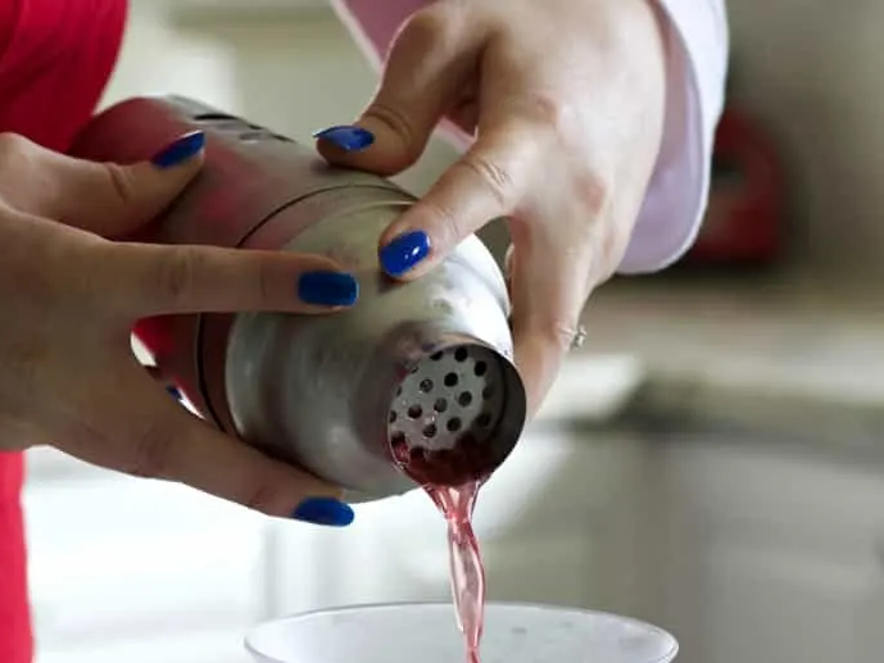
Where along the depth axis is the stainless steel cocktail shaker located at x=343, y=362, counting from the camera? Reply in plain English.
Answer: The range from the camera to the stainless steel cocktail shaker located at x=343, y=362 is 0.962 metres.
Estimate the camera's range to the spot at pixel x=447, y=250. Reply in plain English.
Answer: The camera sees the spot at pixel x=447, y=250 at a depth of 0.978 metres.
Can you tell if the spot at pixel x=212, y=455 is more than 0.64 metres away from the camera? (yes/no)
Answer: Yes
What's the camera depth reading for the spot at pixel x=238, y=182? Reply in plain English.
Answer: From the lens, the spot at pixel x=238, y=182 is about 1.035 metres away.
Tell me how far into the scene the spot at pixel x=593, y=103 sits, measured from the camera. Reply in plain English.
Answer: The depth of the spot at pixel x=593, y=103 is 1.123 metres.
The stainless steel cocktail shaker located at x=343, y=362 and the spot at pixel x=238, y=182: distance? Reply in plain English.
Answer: Straight-line distance, the stainless steel cocktail shaker located at x=343, y=362 to the spot at pixel x=238, y=182: 0.096 metres.
